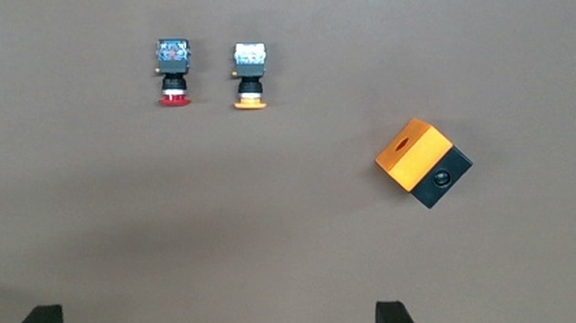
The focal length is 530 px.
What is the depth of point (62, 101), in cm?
66.1
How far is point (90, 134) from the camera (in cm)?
66.5
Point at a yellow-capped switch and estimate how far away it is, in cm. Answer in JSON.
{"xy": [420, 159], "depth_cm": 58.6}
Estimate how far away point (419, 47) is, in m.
0.64
